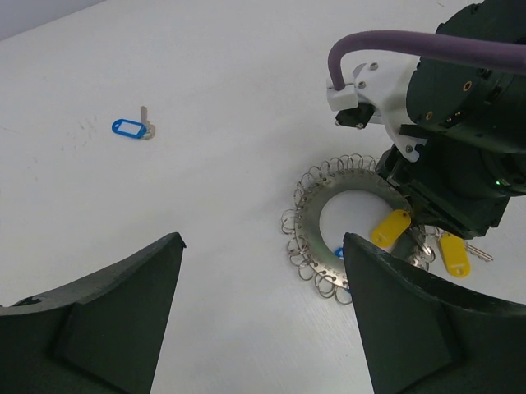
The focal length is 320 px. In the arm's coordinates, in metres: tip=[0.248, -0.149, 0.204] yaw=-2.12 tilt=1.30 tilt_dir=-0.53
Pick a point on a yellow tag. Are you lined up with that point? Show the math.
Yellow tag: at (384, 235)
Where the gripper would land if lowered vertically: (276, 295)
Offset right in the image ≈ 0.115 m
Offset up in the image ≈ 0.060 m
Image right, in the arm's axes = (cos(yaw), sin(yaw)) = (cos(-2.12), sin(-2.12)) = (-0.522, -0.853)
Image up, in the arm's axes = (-sin(yaw), cos(yaw)) = (0.853, -0.522)
Move = offset right × image right + offset up × image up = 0.115 × (-0.522, -0.853) + 0.060 × (0.853, -0.522) = (-0.009, -0.129) m
New position = tip + move = (0.248, -0.149) + (-0.009, -0.129) = (0.239, -0.278) m
Distance to move = √((-0.009)² + (-0.129)²) = 0.129 m
Lined up (within 0.02 m)? 0.129 ≥ 0.02, so no
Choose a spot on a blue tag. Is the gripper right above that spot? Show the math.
Blue tag: at (126, 127)
Where the gripper would land if lowered vertically: (276, 295)
Offset right in the image ≈ -0.188 m
Offset up in the image ≈ 0.210 m
Image right, in the arm's axes = (cos(yaw), sin(yaw)) = (cos(-2.12), sin(-2.12)) = (-0.522, -0.853)
Image up, in the arm's axes = (-sin(yaw), cos(yaw)) = (0.853, -0.522)
Move = offset right × image right + offset up × image up = -0.188 × (-0.522, -0.853) + 0.210 × (0.853, -0.522) = (0.277, 0.051) m
New position = tip + move = (0.248, -0.149) + (0.277, 0.051) = (0.525, -0.098) m
Distance to move = √(0.277² + 0.051²) = 0.282 m
Lined up (within 0.02 m)? 0.282 ≥ 0.02, so no
